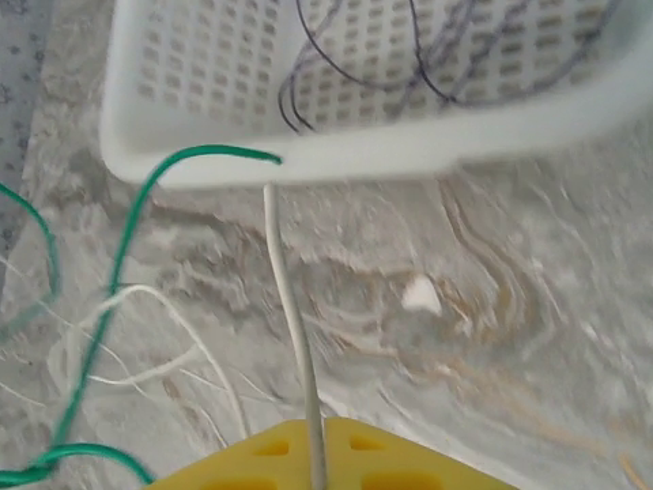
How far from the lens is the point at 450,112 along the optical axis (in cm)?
26.1

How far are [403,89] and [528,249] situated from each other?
4.20 inches

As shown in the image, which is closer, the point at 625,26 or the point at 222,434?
the point at 625,26

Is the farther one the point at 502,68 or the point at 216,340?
the point at 216,340

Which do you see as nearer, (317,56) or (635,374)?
(635,374)

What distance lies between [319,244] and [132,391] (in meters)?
0.21

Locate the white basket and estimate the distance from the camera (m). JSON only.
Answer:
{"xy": [419, 123], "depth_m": 0.156}

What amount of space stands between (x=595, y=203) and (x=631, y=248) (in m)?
0.02

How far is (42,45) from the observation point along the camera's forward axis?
671 millimetres

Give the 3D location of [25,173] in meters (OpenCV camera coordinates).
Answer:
(-0.343, -0.081, 0.592)

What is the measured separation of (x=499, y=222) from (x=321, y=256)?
10.4 centimetres

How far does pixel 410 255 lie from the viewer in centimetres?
27.2

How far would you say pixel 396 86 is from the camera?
283 mm

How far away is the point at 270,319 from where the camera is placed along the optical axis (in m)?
0.33

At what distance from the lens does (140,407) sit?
39.6cm

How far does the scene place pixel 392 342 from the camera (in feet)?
0.89

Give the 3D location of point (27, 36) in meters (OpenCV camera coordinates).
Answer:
(-0.377, -0.264, 0.655)

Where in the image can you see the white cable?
[290, 313]

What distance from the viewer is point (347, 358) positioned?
28.7 centimetres
